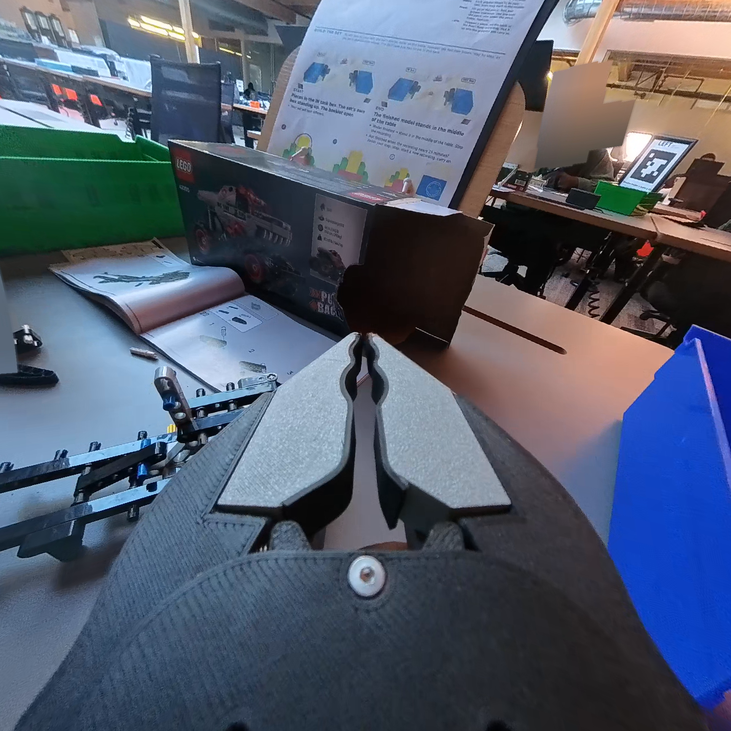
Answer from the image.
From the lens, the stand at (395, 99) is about 15 inches away.
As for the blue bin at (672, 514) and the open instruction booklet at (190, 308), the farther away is the open instruction booklet.
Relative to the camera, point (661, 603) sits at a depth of 5 inches.
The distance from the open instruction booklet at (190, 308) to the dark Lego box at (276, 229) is 5 inches.
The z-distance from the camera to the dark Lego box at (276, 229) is 12 inches.
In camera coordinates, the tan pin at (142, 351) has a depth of 11 inches.
